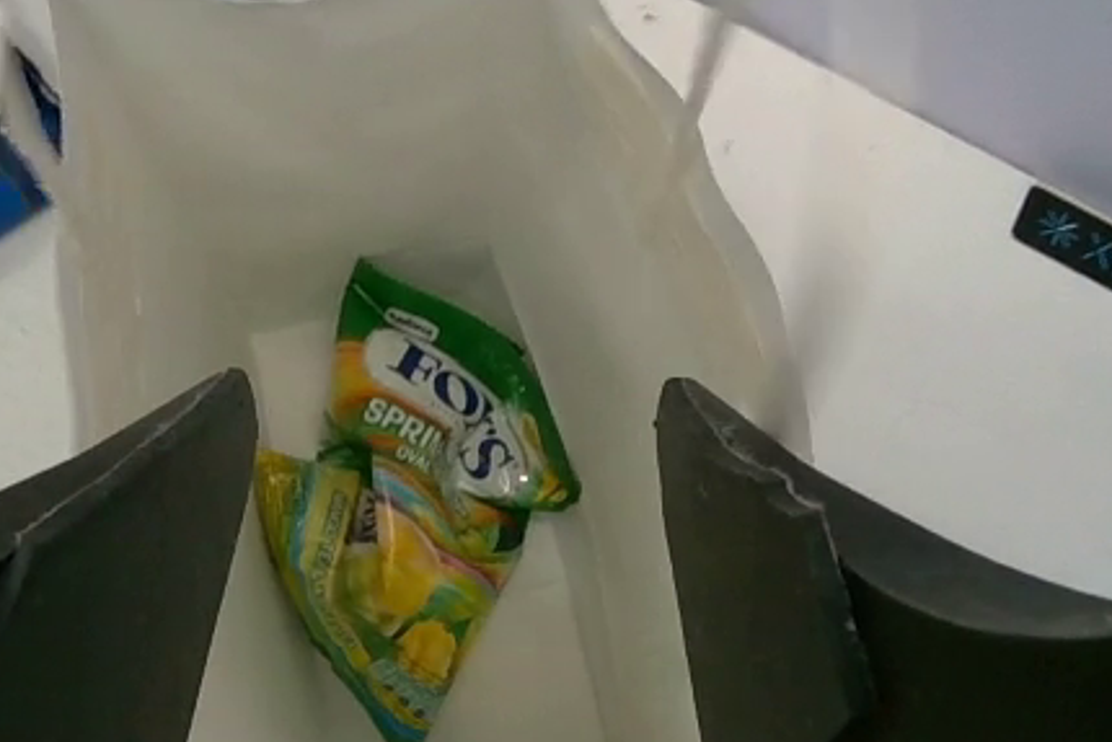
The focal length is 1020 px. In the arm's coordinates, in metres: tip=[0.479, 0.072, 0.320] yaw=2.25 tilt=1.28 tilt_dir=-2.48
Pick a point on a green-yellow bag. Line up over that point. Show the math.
Green-yellow bag: at (407, 533)
Going straight down, the gripper lands at: (442, 588)
Error right in the picture ≈ -0.014 m
Error up in the picture ≈ 0.019 m
Picture right, in the arm's axes = (cos(yaw), sin(yaw)) = (cos(2.25), sin(2.25)) = (-0.628, 0.778)
Picture up, in the arm's axes = (-sin(yaw), cos(yaw)) = (-0.778, -0.628)
Move = error right * picture right + error up * picture up = -0.014 * (-0.628, 0.778) + 0.019 * (-0.778, -0.628) = (-0.006, -0.023) m
Goal = tip + move = (0.479, 0.072) + (-0.006, -0.023) = (0.473, 0.049) m
Distance to move = sqrt((-0.006)^2 + (-0.023)^2) = 0.024 m
Lined up before the move (within 0.02 m)? 0.024 >= 0.02, so no
